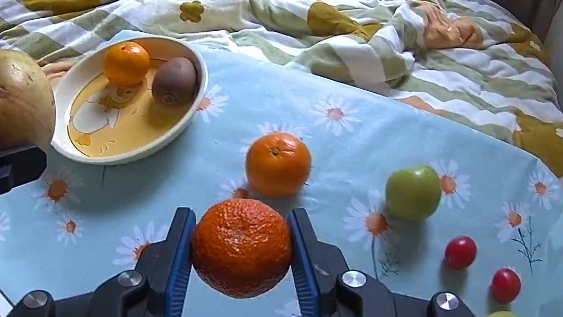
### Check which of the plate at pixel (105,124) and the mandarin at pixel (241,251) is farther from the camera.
plate

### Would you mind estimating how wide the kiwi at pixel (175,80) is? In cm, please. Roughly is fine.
5

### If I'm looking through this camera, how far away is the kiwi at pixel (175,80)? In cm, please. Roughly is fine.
34

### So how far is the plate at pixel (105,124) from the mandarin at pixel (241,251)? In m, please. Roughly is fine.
0.30

